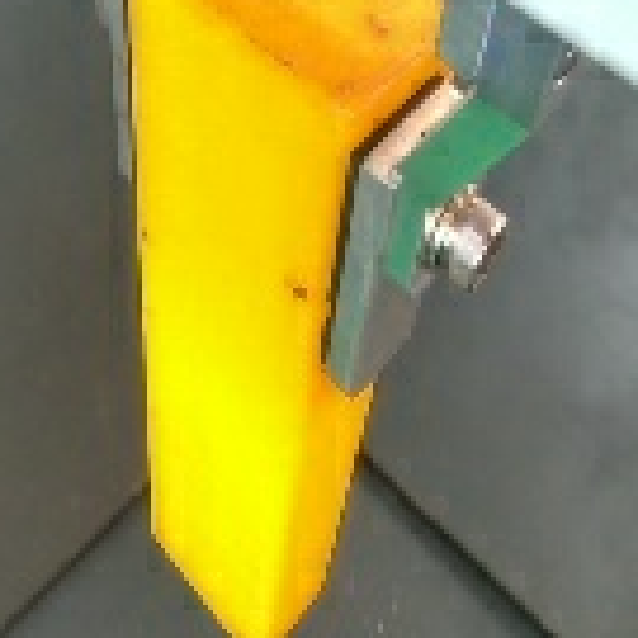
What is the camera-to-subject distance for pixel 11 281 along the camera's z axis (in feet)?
1.164

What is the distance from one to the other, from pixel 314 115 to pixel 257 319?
4.1 cm

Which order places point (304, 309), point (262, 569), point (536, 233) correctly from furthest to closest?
point (536, 233)
point (262, 569)
point (304, 309)

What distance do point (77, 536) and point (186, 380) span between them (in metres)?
0.232

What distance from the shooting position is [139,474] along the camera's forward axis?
0.399 meters

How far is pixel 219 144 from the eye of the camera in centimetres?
13.3

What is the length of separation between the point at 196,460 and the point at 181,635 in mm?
204

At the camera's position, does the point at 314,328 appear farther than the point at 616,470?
No

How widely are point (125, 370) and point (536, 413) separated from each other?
0.216 metres

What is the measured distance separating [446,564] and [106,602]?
0.600 ft

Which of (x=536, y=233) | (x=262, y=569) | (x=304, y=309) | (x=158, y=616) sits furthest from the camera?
(x=536, y=233)

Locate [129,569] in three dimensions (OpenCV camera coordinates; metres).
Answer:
(-0.100, 0.100, 0.380)

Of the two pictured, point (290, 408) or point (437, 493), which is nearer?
point (290, 408)

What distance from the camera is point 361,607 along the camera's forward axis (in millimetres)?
388

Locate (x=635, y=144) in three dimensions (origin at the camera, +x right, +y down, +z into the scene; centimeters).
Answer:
(15.3, -6.3, 39.4)

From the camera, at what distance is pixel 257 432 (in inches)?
6.35

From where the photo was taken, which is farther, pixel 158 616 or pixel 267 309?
pixel 158 616

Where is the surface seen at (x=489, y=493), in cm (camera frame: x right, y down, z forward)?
(8.8, 6.9, 40.1)

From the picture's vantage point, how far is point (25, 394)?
35.8 centimetres

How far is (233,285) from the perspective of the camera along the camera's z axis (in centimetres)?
14.8

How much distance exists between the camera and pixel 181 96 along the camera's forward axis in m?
0.134

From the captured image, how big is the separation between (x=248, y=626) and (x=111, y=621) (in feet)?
0.620

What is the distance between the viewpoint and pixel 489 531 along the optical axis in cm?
39.8
